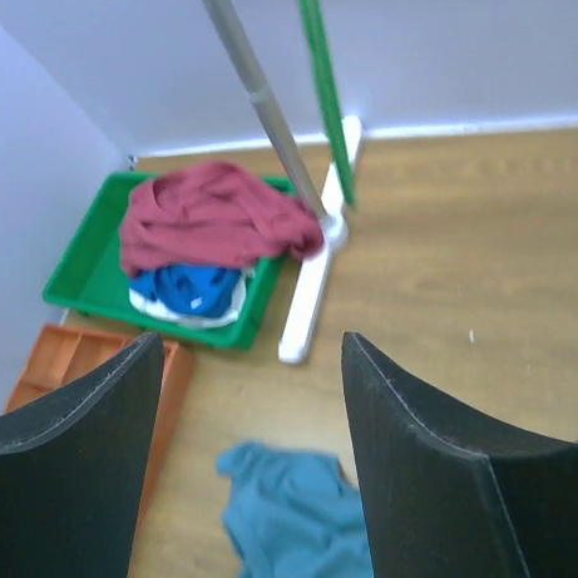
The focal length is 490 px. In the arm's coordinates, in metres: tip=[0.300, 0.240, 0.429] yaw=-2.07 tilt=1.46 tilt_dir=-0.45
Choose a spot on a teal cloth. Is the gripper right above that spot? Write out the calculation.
Teal cloth: pixel (294, 520)
Going straight down, the gripper lands at: (437, 514)
Gap right in the image ≈ -0.127 m
Gap up in the image ≈ -0.002 m
Image right, in the arm's axes = (cos(yaw), sin(yaw)) = (cos(-2.07), sin(-2.07)) = (-0.479, -0.878)
Image up, in the arm's axes = (-sin(yaw), cos(yaw)) = (0.878, -0.479)
Move = gap right × image right + gap up × image up = -0.127 × (-0.479, -0.878) + (-0.002) × (0.878, -0.479) = (0.059, 0.112) m
New position = tip + move = (0.300, 0.240) + (0.059, 0.112) = (0.359, 0.352) m
Distance to move = √(0.059² + 0.112²) = 0.127 m
Lined up (within 0.02 m)? 0.127 ≥ 0.02, so no
